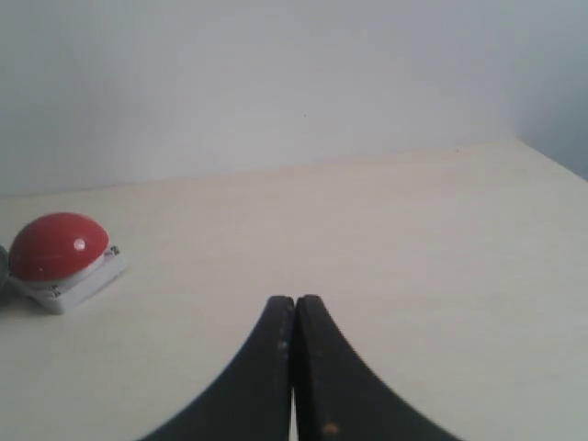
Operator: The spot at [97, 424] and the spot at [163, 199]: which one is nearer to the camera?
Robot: The spot at [97, 424]
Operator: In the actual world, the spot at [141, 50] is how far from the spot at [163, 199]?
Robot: About 201 mm
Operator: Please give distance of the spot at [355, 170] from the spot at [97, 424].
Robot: About 469 mm
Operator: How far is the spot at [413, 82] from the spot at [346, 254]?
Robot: About 310 mm
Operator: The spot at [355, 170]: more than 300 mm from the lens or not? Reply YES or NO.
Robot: YES
